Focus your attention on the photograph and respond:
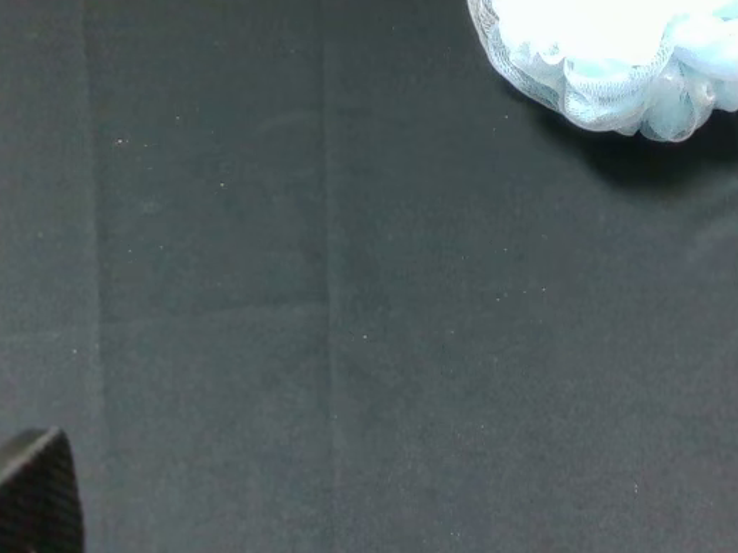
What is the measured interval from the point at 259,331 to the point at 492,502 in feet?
0.413

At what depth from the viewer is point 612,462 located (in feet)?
1.164

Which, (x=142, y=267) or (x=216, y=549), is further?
(x=142, y=267)

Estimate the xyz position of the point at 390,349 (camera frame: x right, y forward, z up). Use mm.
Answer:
(9, 384, -32)

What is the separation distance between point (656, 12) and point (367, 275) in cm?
17.1

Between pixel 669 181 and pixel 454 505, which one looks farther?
pixel 669 181

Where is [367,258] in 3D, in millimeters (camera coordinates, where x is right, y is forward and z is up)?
(-1, 409, 9)

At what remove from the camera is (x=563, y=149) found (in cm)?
43.8

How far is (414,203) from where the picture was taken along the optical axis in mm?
423

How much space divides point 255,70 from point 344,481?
234mm

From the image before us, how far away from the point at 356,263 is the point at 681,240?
0.507 feet

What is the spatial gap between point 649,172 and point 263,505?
24.4cm

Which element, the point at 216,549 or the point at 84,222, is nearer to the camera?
the point at 216,549

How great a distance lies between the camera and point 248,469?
359 mm

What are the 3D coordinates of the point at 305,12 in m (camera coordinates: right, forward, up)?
(-0.036, 0.494, 0.151)

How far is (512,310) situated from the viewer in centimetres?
39.2

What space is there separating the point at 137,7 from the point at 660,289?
1.075 ft

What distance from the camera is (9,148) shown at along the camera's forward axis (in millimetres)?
449

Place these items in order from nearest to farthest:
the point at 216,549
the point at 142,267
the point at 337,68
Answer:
the point at 216,549 → the point at 142,267 → the point at 337,68

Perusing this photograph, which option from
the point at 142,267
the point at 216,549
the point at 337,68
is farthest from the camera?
the point at 337,68

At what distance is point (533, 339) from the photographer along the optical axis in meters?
0.384

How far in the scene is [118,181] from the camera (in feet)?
1.431

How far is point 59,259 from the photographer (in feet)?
1.358
